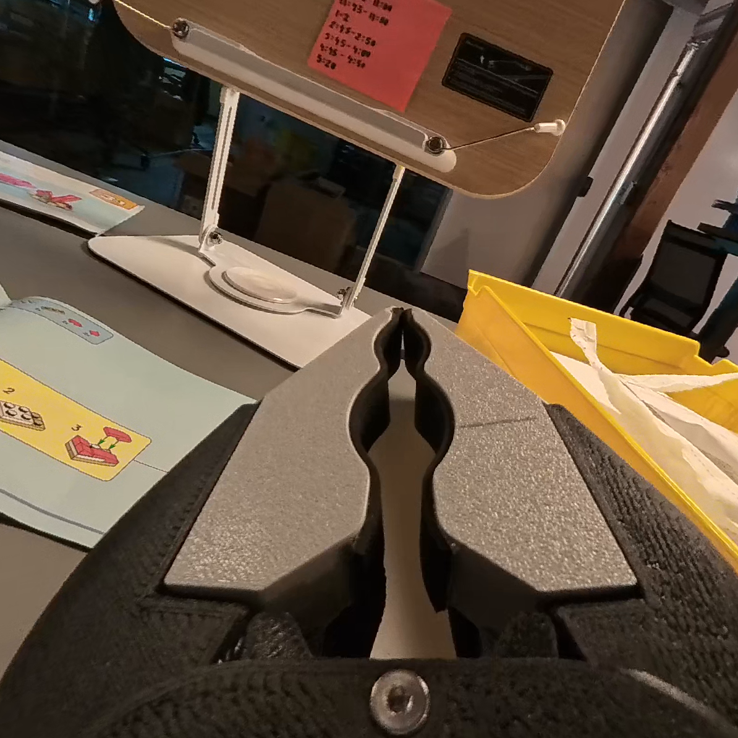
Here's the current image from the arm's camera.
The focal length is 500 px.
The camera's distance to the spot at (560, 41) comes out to 33.4 cm.
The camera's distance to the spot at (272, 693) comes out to 5.3 cm.
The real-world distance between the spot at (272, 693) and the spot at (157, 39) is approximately 43.2 cm.
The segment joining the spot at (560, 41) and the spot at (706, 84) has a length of 274.3 cm.
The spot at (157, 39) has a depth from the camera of 36.2 cm.
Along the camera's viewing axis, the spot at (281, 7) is 35.2 cm out.
